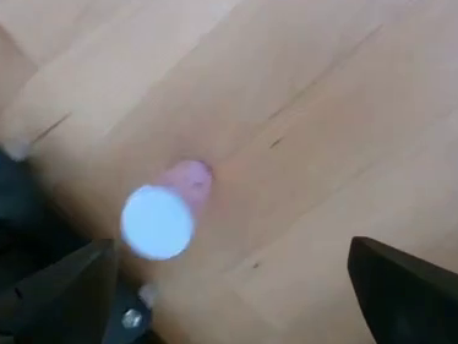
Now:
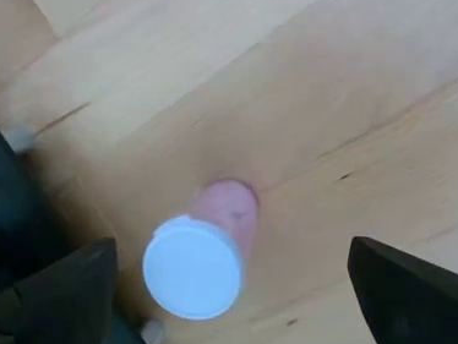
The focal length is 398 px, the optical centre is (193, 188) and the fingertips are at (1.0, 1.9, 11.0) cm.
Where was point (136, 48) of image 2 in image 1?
[101, 64]
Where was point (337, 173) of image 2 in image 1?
[269, 141]
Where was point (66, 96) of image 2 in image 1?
[51, 110]
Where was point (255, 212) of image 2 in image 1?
[210, 181]
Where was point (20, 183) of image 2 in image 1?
[24, 185]
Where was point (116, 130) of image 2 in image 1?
[95, 131]
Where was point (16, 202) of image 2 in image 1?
[23, 201]
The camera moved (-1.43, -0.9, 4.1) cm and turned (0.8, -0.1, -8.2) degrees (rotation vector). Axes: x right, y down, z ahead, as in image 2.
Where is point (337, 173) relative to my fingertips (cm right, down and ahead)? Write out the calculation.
Same point in image 1: (269, 141)
Lens distortion: small
Corrected for the turn = (269, 141) rotated by (-0.8, 0.1, 8.2) degrees = (275, 158)
Shift in x = 275 - 337 = -62 px
Pixels from centre = 275 - 193 = 82 px
Depth = (focal length * move right - pixels from centre * move ahead) / shift = (398 * (-1.43) - 82 * 4.1) / (-62) = (-569.14 - 336.2) / (-62) = -905.34 / (-62) = 14.6 cm
Right of the camera = (x - centre x) * depth / focal length = (337 - 193) * 14.6 / 398 = 5.3 cm
Down from the camera = (y - centre y) * depth / focal length = (173 - 188) * 14.6 / 398 = -0.6 cm
Offset = (right, down, depth) - fingertips = (5.3, -0.6, 14.6) - (1.0, 1.9, 11.0) = (4.3, -2.5, 3.6) cm
If I closed now, would that point be between the fingertips? no
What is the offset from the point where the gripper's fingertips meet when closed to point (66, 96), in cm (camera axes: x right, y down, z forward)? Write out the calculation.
Same point in image 1: (51, 110)
Lens distortion: small
Corrected for the turn = (51, 110) rotated by (-0.8, 0.1, 8.2) degrees = (64, 96)
Shift in x = 64 - 66 = -2 px, too small to triangulate
Depth by eye ≈ 16.6 cm
Right of the camera = (x - centre x) * depth / focal length = (66 - 193) * 16.6 / 398 = -5.3 cm
Down from the camera = (y - centre y) * depth / focal length = (96 - 188) * 16.6 / 398 = -3.8 cm
Offset = (right, down, depth) - fingertips = (-5.3, -3.8, 16.6) - (1.0, 1.9, 11.0) = (-6.3, -5.7, 5.6) cm
If I closed now, would that point be between the fingertips? no
